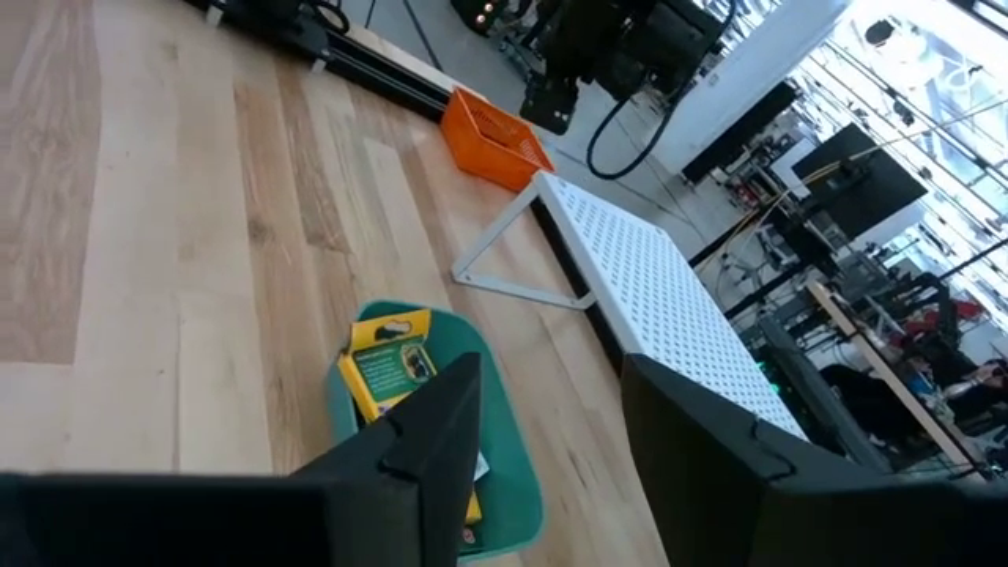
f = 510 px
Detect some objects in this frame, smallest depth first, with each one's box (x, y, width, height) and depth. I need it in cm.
- green plastic bin: [326, 301, 217, 260], 31.5 cm
- white perforated metal stand: [454, 172, 351, 267], 41.0 cm
- white perforated metal stand: [452, 183, 143, 127], 50.4 cm
- orange plastic basket: [441, 88, 113, 104], 63.6 cm
- black monitor: [792, 124, 136, 115], 298.2 cm

